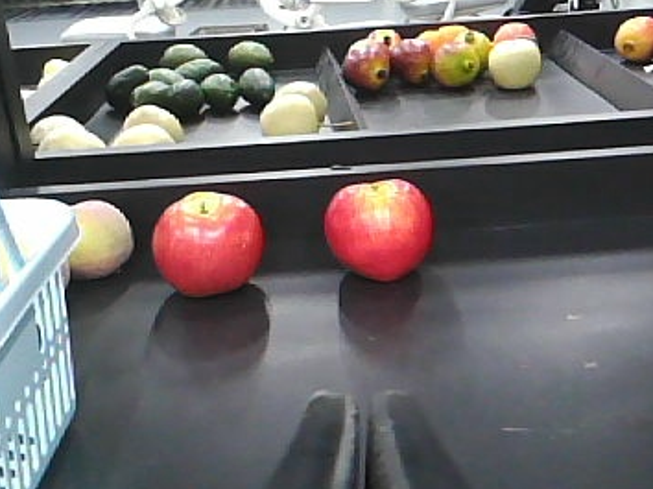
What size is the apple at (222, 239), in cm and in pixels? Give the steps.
True size ≈ 9.6 cm
Edge pixels: (154, 253), (263, 231)
Size in pixels = √((263 - 154)² + (253 - 231)²) = 111 px
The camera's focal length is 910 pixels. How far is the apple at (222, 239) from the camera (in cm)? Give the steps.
Distance = focal length × true size / size in pixels = 910 × 9.6 / 111 = 78.7 cm
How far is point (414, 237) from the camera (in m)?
0.80
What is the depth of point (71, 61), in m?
1.63
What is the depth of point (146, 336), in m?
0.75
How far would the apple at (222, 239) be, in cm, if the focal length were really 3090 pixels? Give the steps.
Distance = focal length × true size / size in pixels = 3090 × 9.6 / 111 = 267.2 cm
